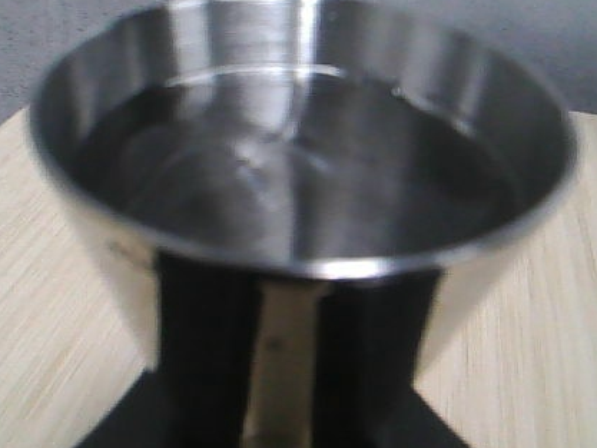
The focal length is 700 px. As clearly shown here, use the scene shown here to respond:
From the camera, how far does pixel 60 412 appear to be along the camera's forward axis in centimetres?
17.3

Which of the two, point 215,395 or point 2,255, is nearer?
point 215,395

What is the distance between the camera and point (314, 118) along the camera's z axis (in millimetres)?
97

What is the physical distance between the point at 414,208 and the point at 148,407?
0.041 metres

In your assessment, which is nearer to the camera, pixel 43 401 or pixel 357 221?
pixel 357 221

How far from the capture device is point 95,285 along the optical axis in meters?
0.208

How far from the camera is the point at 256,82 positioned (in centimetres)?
9.5

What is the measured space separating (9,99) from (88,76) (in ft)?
0.890

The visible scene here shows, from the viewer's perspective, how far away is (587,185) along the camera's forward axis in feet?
0.931

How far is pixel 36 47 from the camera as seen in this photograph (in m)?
0.365

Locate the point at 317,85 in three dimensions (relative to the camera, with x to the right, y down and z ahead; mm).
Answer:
(3, -19, 96)

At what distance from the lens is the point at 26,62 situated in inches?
13.87

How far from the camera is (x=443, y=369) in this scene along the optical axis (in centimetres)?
19.8

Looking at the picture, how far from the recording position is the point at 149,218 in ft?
0.281

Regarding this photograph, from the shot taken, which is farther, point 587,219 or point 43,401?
point 587,219

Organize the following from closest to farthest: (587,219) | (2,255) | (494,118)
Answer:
(494,118) → (2,255) → (587,219)

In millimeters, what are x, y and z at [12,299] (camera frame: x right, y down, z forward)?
(-81, 21, 199)

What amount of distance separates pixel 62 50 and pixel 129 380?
24.1cm

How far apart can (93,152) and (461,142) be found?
0.044 metres

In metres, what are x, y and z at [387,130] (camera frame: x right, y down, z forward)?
(0.012, -0.012, 0.094)

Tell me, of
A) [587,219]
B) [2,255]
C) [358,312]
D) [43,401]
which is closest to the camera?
[358,312]

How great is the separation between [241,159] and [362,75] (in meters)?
0.020
